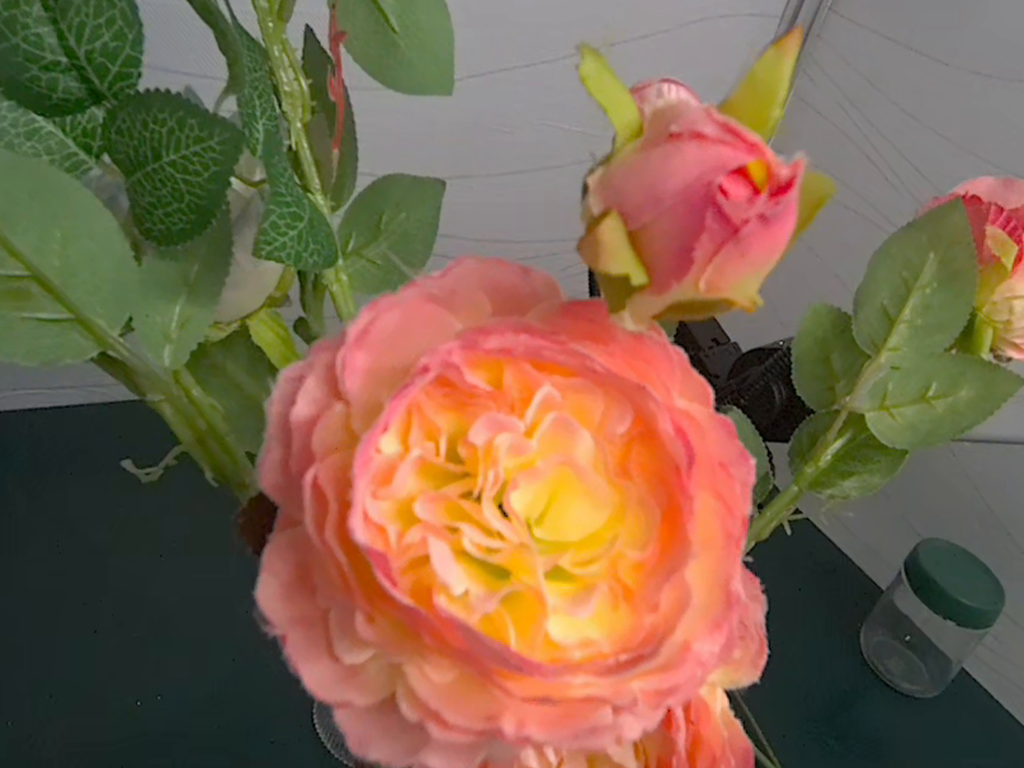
**Question:** Would the coral bloom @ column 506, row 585 need a longer hook than the green-lidded jar to pull it in to the camera?
**Answer:** No.

**Question:** If a marble started at the green-lidded jar and rolled straight toward the right edge of the photo, would it cross the photo's centre line?
**Answer:** No.

**Question:** Is the list [the coral bloom, the green-lidded jar] already sorted by image x from largest to smallest, with x growing rightward?
**Answer:** No.

